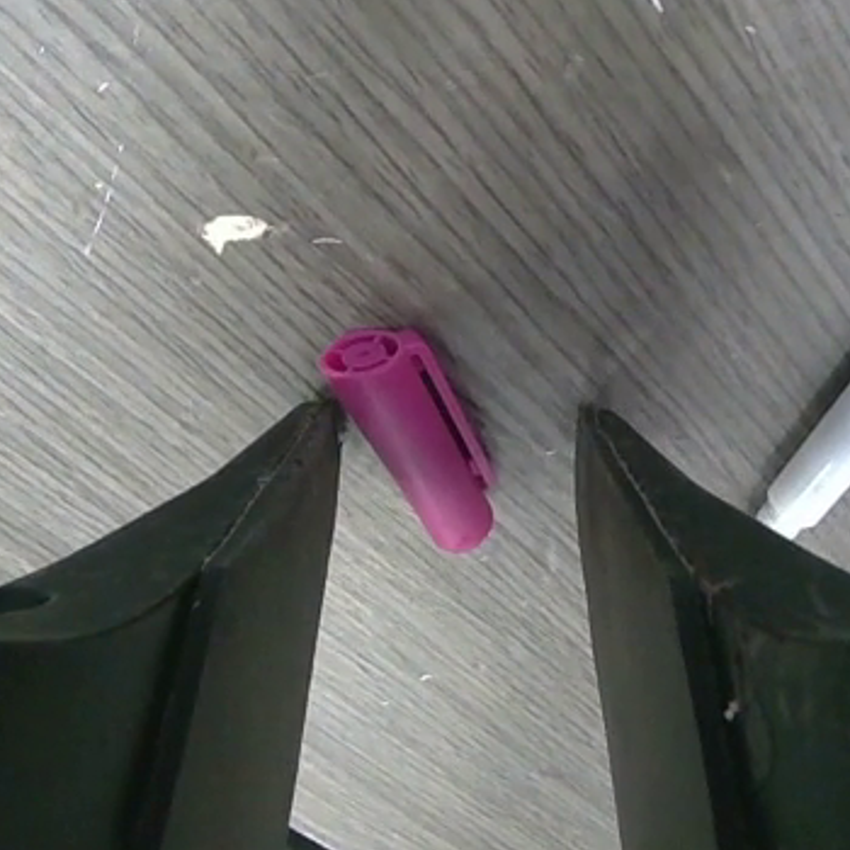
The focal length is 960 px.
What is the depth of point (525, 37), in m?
0.113
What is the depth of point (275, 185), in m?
0.126
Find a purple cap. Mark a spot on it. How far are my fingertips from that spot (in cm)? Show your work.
Where the fingertips would meet: at (453, 422), depth ≈ 14.9 cm
Purple cap: at (387, 380), depth ≈ 13.6 cm
Forward = object depth − fingertip depth = 13.6 − 14.9 = -1.3 cm
Right of the fingertips ≈ -0.9 cm
Down from the fingertips ≈ -0.8 cm
Total distance = √(forward² + right² + down²) = √((-1.3)² + (-0.9)² + (-0.8)²) = 1.8 cm
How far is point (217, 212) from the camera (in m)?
0.129
